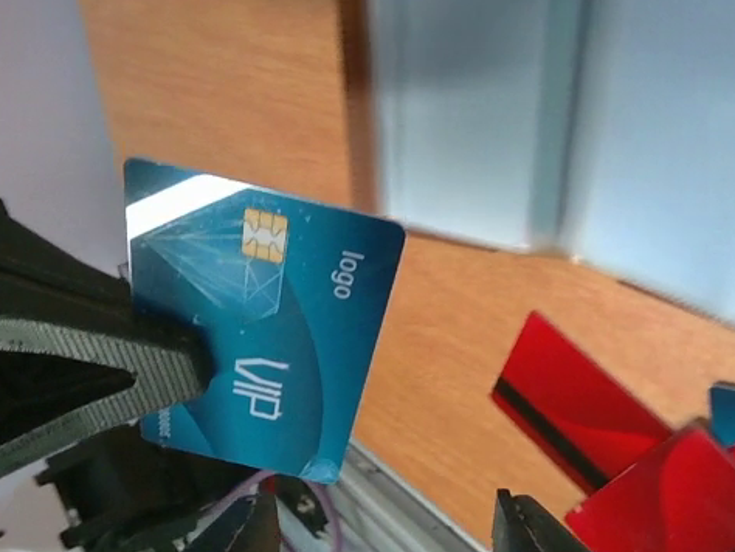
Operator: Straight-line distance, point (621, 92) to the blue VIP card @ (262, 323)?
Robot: The segment joining point (621, 92) and the blue VIP card @ (262, 323) has a length of 10.8 cm.
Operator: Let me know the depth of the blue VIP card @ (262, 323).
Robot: The blue VIP card @ (262, 323) appears at a camera distance of 13.1 cm.
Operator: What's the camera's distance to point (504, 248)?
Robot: The camera sees point (504, 248) at a depth of 19.5 cm.
